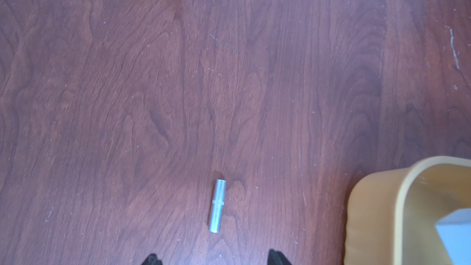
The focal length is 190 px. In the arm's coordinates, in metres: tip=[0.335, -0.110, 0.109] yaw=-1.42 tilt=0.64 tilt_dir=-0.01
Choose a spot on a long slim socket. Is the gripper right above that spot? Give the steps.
Long slim socket: at (218, 202)
Spot straight below the gripper: (206, 217)
Error right in the picture ≈ 0.011 m
Error up in the picture ≈ 0.014 m
Picture right, in the arm's axes = (cos(yaw), sin(yaw)) = (cos(-1.42), sin(-1.42)) = (0.150, -0.989)
Picture up, in the arm's axes = (-sin(yaw), cos(yaw)) = (0.989, 0.150)
Move = error right × picture right + error up × picture up = 0.011 × (0.150, -0.989) + 0.014 × (0.989, 0.150) = (0.015, -0.009) m
Target = tip + move = (0.335, -0.110) + (0.015, -0.009) = (0.350, -0.119) m
Length of the move = √(0.015² + (-0.009)²) = 0.017 m
Lined up (within 0.02 m)? 0.017 < 0.02, so yes
